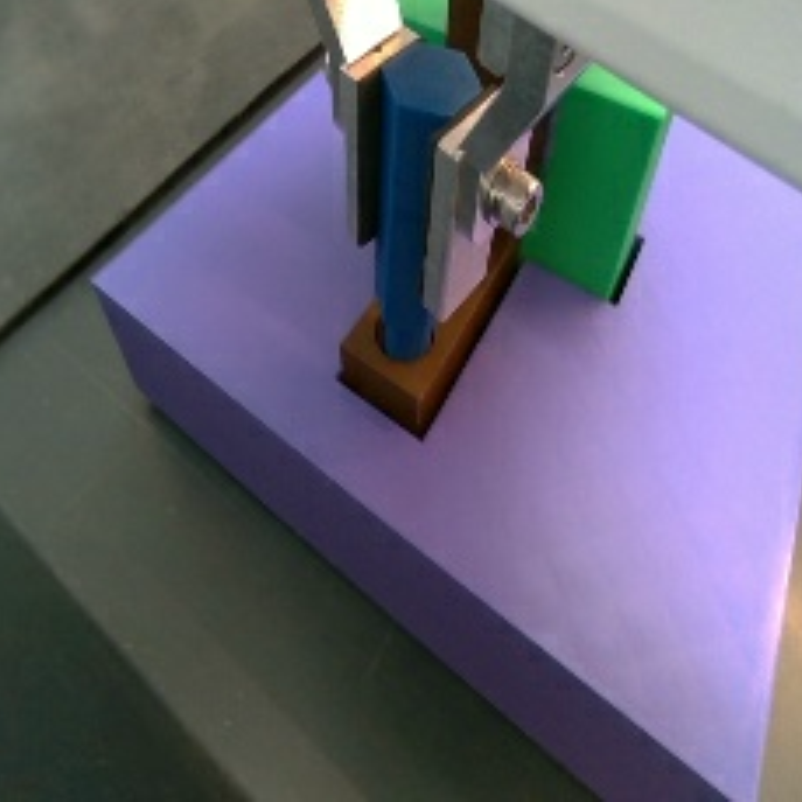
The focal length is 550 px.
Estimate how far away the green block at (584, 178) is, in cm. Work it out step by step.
Physical span ≈ 3.2 cm
Edges: (546, 168), (647, 195)
Apparent span = √((647 - 546)² + (195 - 168)²) = 105 px
Depth = focal length × physical span / apparent span = 550 × 3.2 / 105 = 16.8 cm
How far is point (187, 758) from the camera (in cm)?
17.2
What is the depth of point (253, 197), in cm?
22.6
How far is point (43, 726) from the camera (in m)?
0.177
